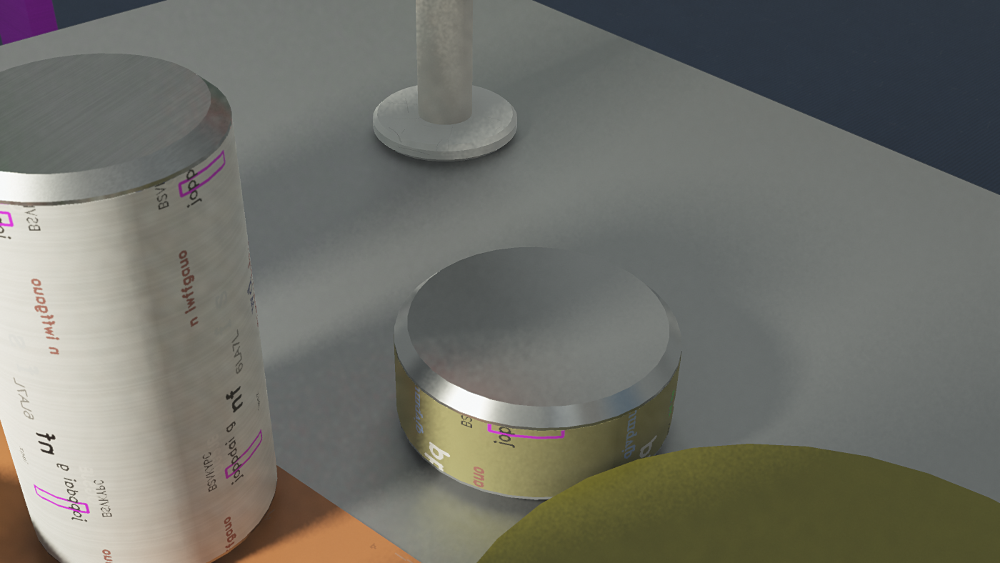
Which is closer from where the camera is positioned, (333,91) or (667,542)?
(667,542)

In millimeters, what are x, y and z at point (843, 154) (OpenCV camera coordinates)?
(148, -55, 497)

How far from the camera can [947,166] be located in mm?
2356

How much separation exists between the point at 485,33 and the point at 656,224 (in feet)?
0.63

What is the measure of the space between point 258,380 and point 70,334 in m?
0.06

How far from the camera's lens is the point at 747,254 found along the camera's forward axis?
17.02 inches

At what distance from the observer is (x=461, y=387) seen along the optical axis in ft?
1.03

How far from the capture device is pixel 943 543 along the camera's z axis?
0.30m

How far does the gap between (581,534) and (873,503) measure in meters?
0.08

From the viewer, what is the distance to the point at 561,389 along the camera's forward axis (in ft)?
1.03

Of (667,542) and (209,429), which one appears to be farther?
(667,542)

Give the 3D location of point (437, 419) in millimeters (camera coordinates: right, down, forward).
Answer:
(-17, 38, 319)

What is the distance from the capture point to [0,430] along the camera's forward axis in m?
0.35

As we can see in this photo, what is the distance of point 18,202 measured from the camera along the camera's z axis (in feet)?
0.75

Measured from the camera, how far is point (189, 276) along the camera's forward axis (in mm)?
254

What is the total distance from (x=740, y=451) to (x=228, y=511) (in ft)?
0.46

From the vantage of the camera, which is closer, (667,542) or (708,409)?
(667,542)
